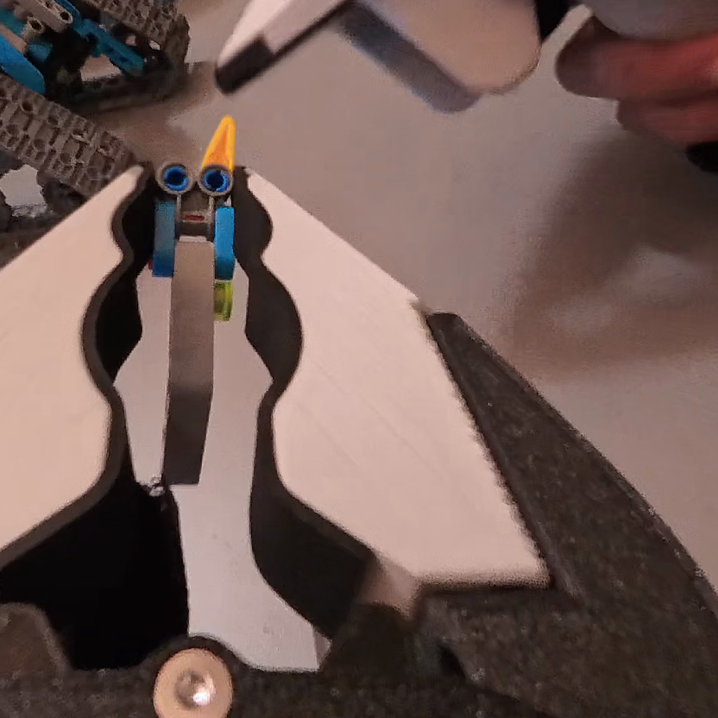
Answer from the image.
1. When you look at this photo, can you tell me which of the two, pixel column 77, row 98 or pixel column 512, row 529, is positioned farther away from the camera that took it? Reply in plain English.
Of pixel column 77, row 98 and pixel column 512, row 529, the more distant from the viewpoint is pixel column 77, row 98.
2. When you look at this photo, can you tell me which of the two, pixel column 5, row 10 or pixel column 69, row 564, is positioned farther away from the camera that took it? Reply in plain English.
Of pixel column 5, row 10 and pixel column 69, row 564, the more distant from the viewpoint is pixel column 5, row 10.
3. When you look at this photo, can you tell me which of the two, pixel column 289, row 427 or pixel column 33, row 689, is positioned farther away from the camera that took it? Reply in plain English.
Of pixel column 289, row 427 and pixel column 33, row 689, the more distant from the viewpoint is pixel column 289, row 427.
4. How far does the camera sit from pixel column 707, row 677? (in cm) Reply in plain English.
In camera coordinates, pixel column 707, row 677 has a depth of 6.9 centimetres.
